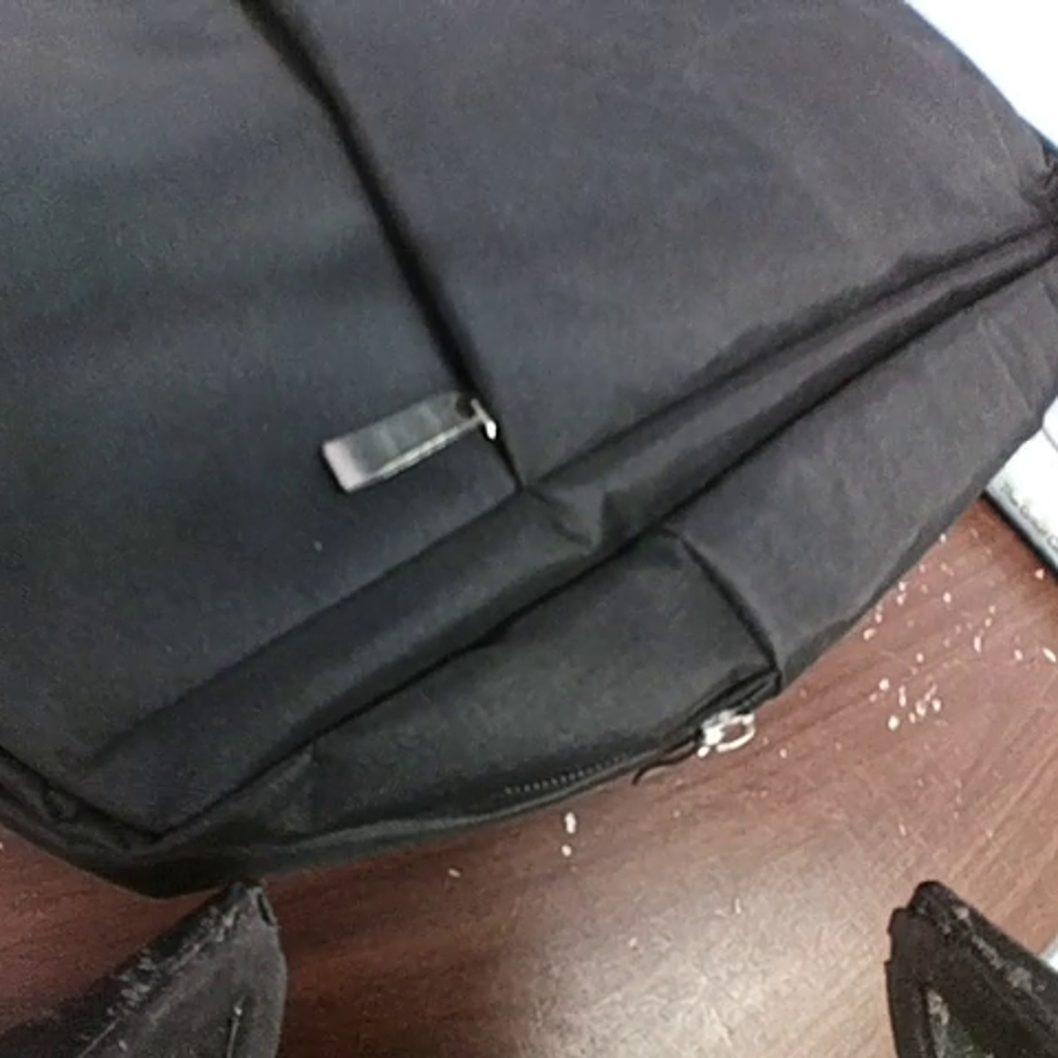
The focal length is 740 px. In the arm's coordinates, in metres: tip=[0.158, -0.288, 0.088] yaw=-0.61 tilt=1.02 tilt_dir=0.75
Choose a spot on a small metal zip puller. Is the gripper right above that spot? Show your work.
Small metal zip puller: pixel (728, 728)
Where the gripper would land: (475, 946)
Gap right in the picture ≈ 0.029 m
Gap up in the picture ≈ 0.037 m
Picture right, in the arm's axes = (cos(yaw), sin(yaw)) = (cos(-0.61), sin(-0.61)) = (0.820, -0.573)
Picture up, in the arm's axes = (-sin(yaw), cos(yaw)) = (0.573, 0.820)
Move = gap right · picture right + gap up · picture up = 0.029 · (0.820, -0.573) + 0.037 · (0.573, 0.820) = (0.045, 0.014) m
Goal = tip + move = (0.158, -0.288) + (0.045, 0.014) = (0.203, -0.274) m
Distance to move = √(0.045² + 0.014²) = 0.047 m
Lined up (within 0.02 m)? 0.047 ≥ 0.02, so no
